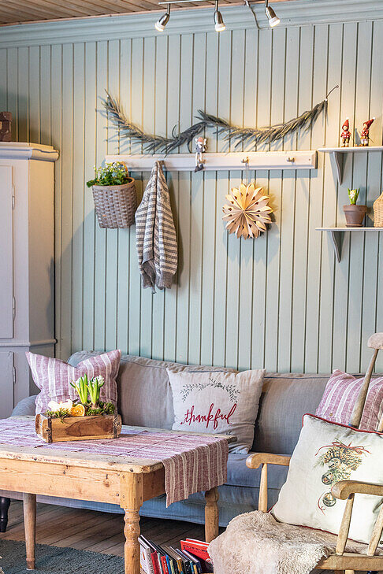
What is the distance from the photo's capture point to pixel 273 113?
4879mm

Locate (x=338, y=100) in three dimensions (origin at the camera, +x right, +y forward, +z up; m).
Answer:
(0.79, 4.71, 1.00)

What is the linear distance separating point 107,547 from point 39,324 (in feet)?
5.35

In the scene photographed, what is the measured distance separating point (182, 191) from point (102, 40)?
108cm

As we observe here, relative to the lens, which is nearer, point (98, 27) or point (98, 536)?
point (98, 536)

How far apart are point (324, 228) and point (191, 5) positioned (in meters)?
1.50

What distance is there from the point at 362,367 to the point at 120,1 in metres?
2.44

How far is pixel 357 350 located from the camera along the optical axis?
4.69 meters

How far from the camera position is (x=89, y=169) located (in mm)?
5428

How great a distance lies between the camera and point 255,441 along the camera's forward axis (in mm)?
4574

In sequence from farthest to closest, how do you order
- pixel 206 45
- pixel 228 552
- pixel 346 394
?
pixel 206 45 > pixel 346 394 > pixel 228 552

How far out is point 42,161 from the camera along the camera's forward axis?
5.39 metres

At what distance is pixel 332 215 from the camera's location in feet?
15.5

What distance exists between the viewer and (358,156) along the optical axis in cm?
467

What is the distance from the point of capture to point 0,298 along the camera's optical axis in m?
5.23

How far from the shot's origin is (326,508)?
115 inches

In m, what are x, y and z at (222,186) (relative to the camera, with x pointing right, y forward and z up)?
(0.18, 5.01, 0.58)

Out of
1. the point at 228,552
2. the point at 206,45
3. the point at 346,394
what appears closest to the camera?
the point at 228,552

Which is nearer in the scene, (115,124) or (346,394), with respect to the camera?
(346,394)

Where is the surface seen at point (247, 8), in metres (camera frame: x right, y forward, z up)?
(0.31, 4.88, 1.53)

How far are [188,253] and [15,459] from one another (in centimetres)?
218

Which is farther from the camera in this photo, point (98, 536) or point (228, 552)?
point (98, 536)

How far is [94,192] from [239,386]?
4.86ft
